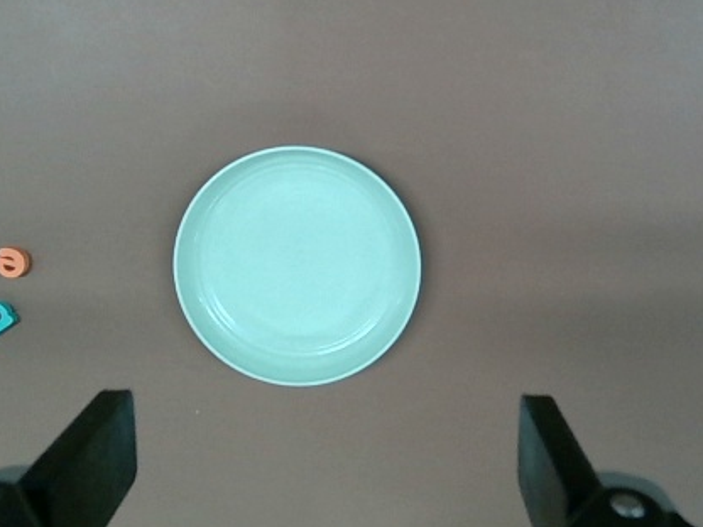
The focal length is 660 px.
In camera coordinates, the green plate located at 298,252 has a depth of 54.5 centimetres.
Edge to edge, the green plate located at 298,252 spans 19.8 centimetres.
